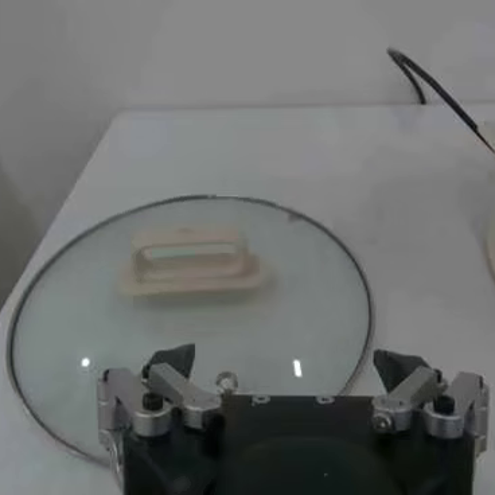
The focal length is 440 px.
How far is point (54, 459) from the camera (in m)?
0.26
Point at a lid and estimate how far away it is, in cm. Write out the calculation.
Pixel: (222, 273)
Edge pixels: (10, 367), (356, 266)
Apparent span = √((356 − 10)² + (367 − 266)²) = 360 px
Physical span ≈ 27.7 cm
Distance from the camera = focal length × physical span ÷ apparent span = 440 × 27.7 ÷ 360 = 33.9 cm
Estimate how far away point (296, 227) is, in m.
0.42
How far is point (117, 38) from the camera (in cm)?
57.2
